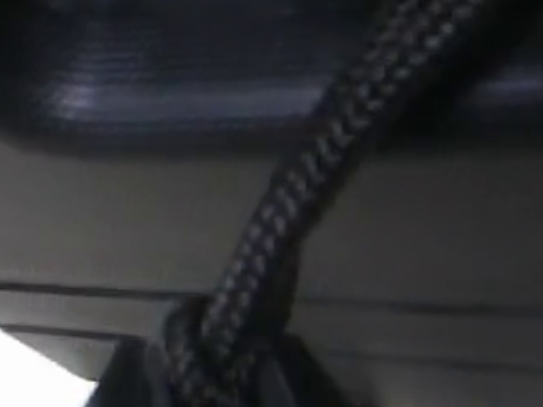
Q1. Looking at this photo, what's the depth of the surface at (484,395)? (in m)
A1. 0.252

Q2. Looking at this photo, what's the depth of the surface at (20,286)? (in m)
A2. 0.232

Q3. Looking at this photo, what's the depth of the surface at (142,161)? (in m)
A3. 0.146

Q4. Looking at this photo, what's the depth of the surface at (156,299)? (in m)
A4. 0.220

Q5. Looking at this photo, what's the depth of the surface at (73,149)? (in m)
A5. 0.148

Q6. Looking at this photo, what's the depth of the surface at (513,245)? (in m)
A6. 0.157

